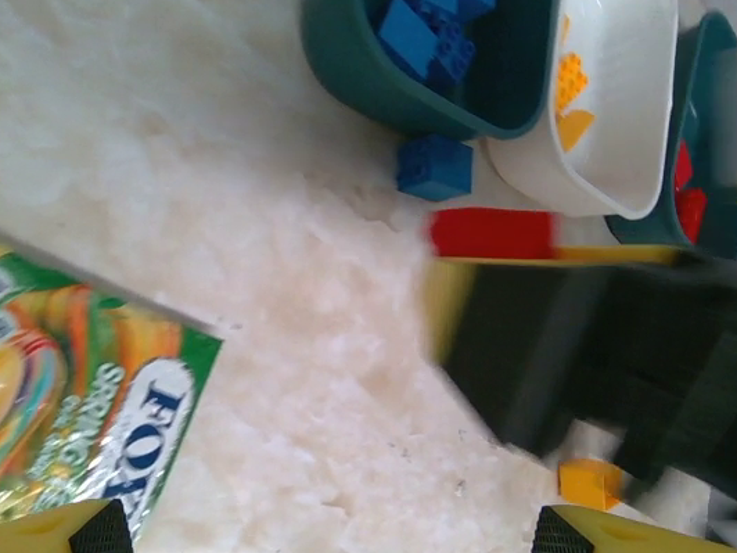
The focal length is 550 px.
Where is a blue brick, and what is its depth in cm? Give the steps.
Pixel: (434, 162)
Endpoints: (400, 165), (472, 169)
Size in the image = √((472 − 400)² + (169 − 165)²) = 72 px
Physical size ≈ 4.8 cm
Depth = focal length × physical size ÷ size in the image = 550 × 4.8 ÷ 72 = 36.7 cm
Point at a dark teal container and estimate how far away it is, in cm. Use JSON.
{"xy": [498, 103], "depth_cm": 36.4}
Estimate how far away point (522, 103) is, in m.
0.352
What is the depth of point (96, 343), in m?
0.232
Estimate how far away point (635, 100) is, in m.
0.472
